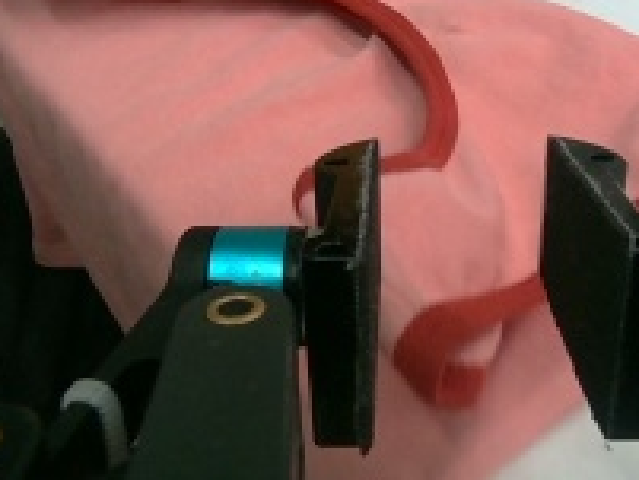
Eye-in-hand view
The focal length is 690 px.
### Estimate the distance between the camera and the spot at (185, 274).
Roughly 0.083 m.

### Estimate the distance between the camera and the spot at (195, 11).
Roughly 0.275 m.

### Estimate the distance between the camera and the spot at (259, 230).
Roughly 0.087 m.

### Estimate the distance between the camera and the spot at (20, 100).
Roughly 0.261 m.

### Estimate the distance between the camera and the spot at (398, 205).
Roughly 0.182 m.

### Estimate the distance between the camera and the spot at (227, 418).
Roughly 0.058 m.

